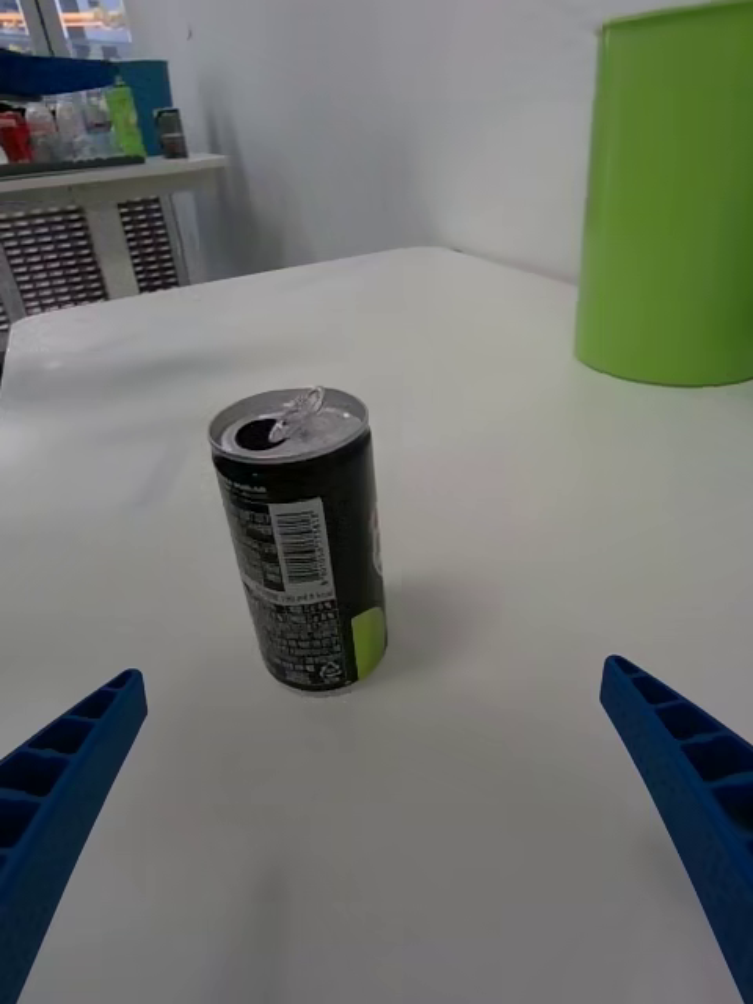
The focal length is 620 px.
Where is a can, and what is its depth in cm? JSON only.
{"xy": [298, 496], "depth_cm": 18.5}
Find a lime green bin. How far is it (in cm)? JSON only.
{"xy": [667, 239], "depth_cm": 40.2}
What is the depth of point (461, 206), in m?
0.852
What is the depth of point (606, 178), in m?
0.415
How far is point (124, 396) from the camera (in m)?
0.508
